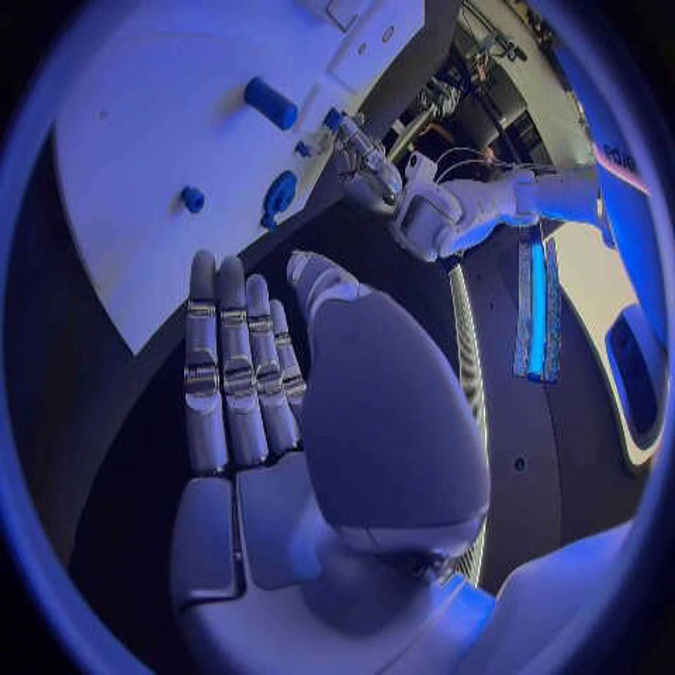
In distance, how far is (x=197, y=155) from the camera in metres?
0.087

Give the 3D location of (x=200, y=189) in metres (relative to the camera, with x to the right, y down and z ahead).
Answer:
(-0.106, -0.094, 0.112)

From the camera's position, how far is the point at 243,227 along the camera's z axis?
0.758 feet

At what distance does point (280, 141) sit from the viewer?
160 millimetres

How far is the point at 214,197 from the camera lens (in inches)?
5.39

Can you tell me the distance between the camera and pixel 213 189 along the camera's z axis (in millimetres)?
127

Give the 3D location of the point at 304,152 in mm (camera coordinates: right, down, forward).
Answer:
(-39, -195, 206)

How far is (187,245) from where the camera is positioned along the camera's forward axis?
0.145m

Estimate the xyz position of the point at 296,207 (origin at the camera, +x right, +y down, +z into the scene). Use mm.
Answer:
(-82, -224, 374)

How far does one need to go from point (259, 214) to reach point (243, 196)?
0.071 metres

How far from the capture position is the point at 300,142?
0.635 feet

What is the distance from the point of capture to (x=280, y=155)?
18.1 cm

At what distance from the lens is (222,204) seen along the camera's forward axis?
0.156m
